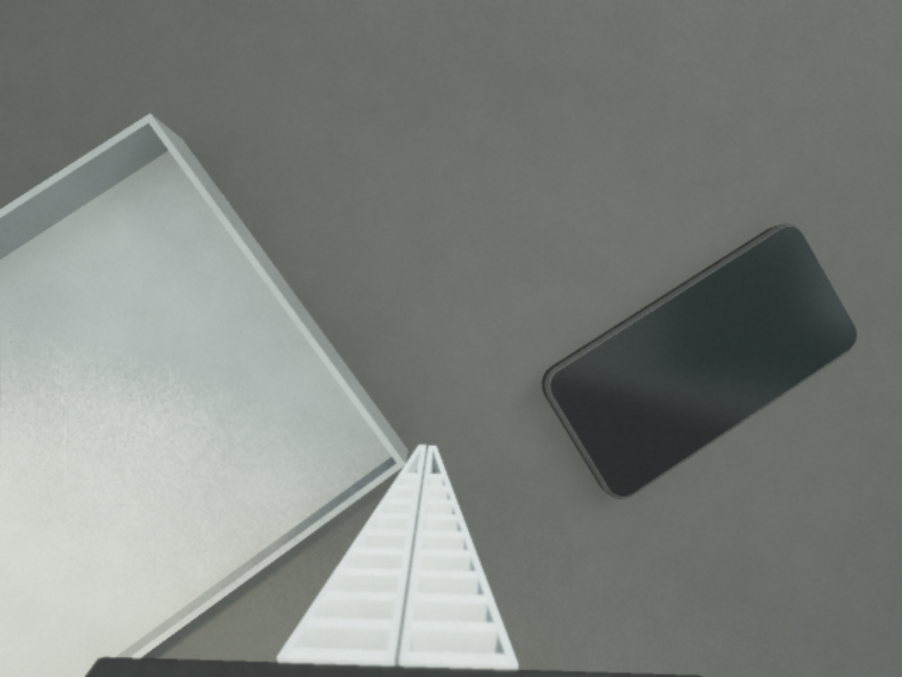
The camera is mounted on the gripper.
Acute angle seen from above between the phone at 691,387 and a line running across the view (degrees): 32
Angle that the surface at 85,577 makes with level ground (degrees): 0
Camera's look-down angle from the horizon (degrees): 86
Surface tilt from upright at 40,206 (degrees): 0
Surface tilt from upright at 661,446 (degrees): 90
